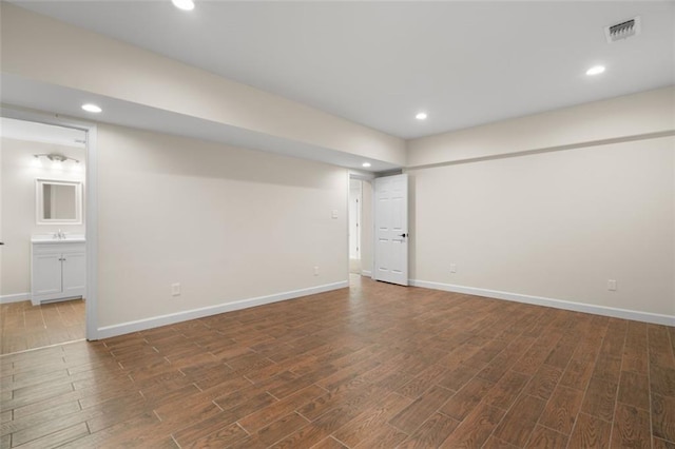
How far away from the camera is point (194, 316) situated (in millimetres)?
3848

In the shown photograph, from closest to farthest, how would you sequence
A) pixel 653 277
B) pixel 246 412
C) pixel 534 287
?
pixel 246 412, pixel 653 277, pixel 534 287

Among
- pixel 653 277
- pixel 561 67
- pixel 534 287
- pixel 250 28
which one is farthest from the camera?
pixel 534 287

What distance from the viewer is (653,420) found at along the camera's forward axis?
1867 mm

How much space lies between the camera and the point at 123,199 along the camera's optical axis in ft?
11.0

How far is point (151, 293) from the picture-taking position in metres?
3.52

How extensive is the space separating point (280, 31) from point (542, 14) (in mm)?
2122

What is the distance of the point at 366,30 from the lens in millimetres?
2484

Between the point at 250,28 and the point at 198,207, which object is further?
the point at 198,207

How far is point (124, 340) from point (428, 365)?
3134mm

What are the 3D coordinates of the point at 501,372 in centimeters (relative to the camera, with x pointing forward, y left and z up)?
(248, -140, -126)

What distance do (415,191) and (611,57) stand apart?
3406 millimetres

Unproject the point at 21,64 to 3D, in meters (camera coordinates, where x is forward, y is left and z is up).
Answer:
(2.21, 2.40, 1.21)

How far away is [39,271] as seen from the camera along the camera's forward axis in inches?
176

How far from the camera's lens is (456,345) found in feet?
9.96

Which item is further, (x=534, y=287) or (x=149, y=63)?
(x=534, y=287)

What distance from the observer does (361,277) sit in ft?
22.4

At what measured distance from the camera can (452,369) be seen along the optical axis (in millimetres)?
2527

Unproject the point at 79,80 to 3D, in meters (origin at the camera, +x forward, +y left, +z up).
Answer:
(2.44, 2.16, 1.20)

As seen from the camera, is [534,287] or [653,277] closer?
[653,277]

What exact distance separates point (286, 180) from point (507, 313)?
3.91 meters

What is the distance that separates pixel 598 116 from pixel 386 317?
12.9ft

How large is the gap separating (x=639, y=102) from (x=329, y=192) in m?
4.50
